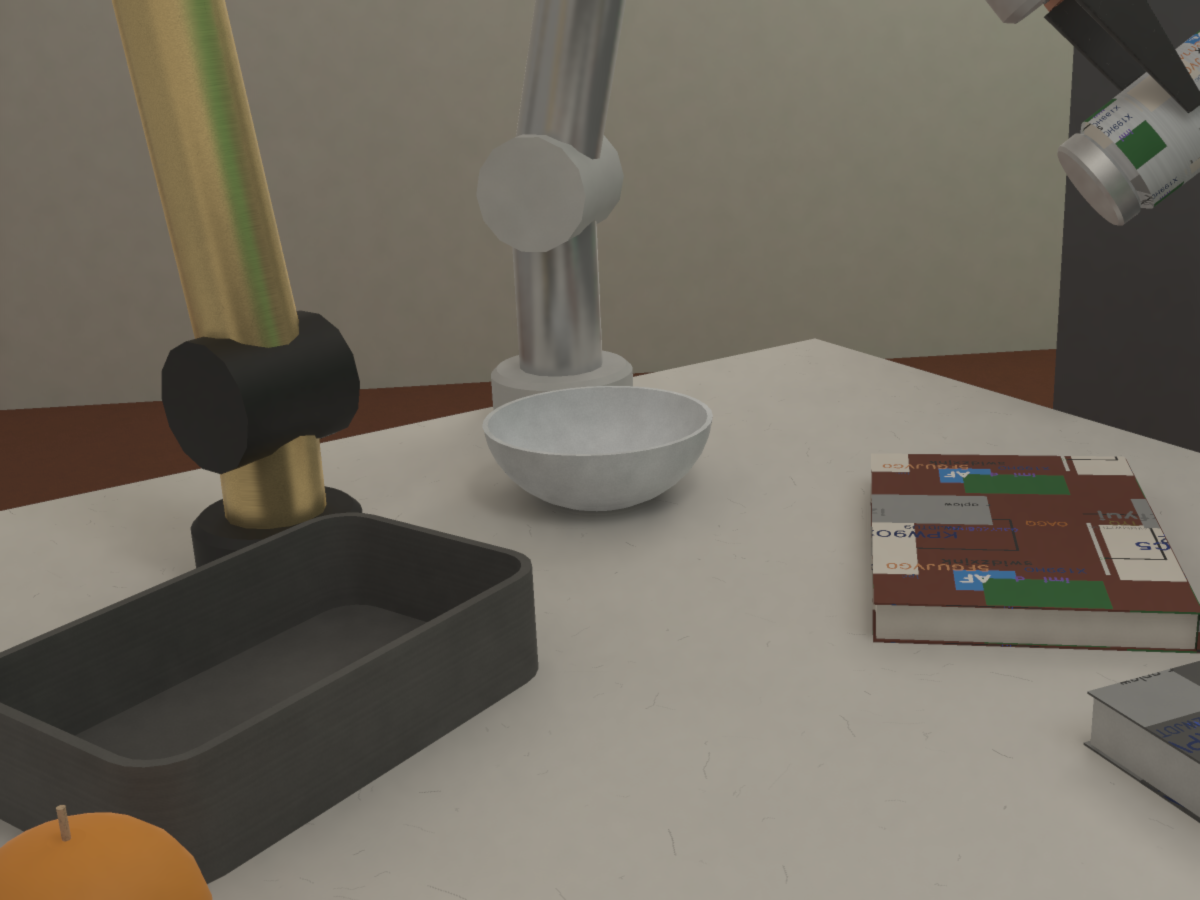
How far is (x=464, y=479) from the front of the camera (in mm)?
885

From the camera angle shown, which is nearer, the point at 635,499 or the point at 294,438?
the point at 294,438

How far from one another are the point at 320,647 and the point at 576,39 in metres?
0.42

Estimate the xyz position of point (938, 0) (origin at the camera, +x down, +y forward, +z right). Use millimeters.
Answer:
(-1060, 3483, 798)

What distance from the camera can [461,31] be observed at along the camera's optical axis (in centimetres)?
344.0

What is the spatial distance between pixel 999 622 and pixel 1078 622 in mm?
33

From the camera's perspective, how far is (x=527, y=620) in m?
0.63

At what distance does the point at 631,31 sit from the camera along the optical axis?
3463mm

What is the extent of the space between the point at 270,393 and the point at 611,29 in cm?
34.5

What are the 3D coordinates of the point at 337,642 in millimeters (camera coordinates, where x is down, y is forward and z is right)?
(88, 673, -120)

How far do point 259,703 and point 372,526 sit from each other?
10.8 cm

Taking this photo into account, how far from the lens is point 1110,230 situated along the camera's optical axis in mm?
1253

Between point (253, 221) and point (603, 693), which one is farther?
point (253, 221)

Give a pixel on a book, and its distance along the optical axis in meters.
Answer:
(1023, 555), 0.693 meters

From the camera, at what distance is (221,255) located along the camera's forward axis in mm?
689

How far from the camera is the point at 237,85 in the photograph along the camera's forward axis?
0.69m

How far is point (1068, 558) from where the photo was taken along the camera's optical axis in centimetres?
68.7

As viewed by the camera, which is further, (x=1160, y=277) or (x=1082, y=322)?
(x=1082, y=322)

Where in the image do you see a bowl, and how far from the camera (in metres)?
(598,433), 0.894 metres
